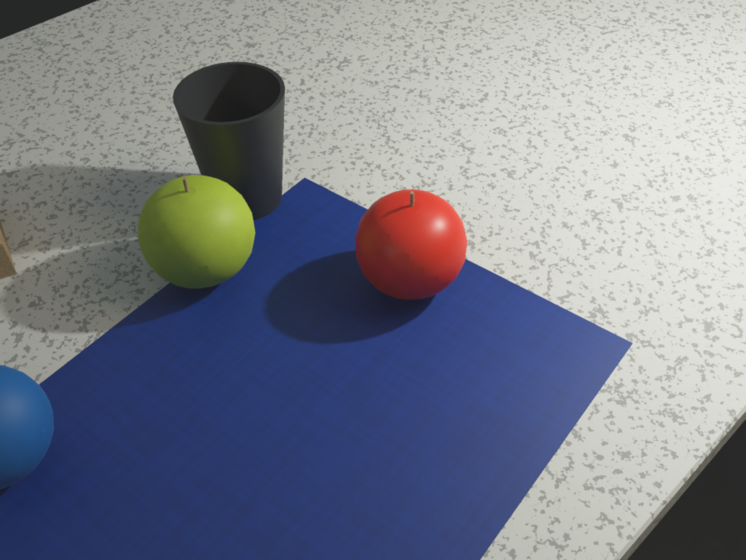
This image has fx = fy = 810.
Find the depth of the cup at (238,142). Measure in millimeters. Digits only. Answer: 526
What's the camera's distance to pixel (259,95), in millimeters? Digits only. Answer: 572
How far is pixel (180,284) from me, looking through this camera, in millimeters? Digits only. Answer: 518
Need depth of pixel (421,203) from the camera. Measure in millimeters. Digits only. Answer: 497
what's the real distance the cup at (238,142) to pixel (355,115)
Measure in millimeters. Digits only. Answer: 175
